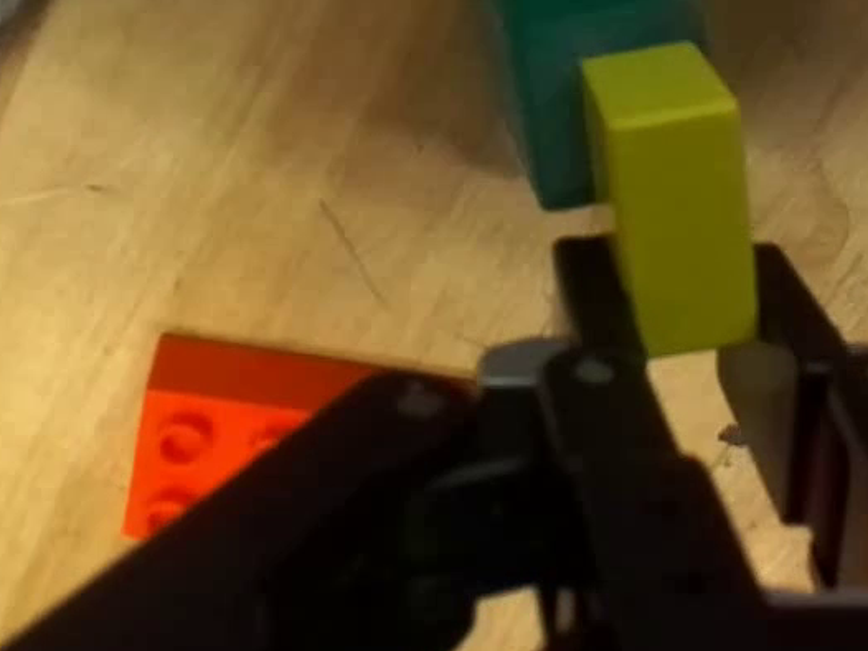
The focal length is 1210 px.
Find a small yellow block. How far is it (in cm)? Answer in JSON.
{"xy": [667, 127], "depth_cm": 14.7}
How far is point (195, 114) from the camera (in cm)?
20.7
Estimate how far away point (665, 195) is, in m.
0.149
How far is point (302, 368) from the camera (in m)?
0.222
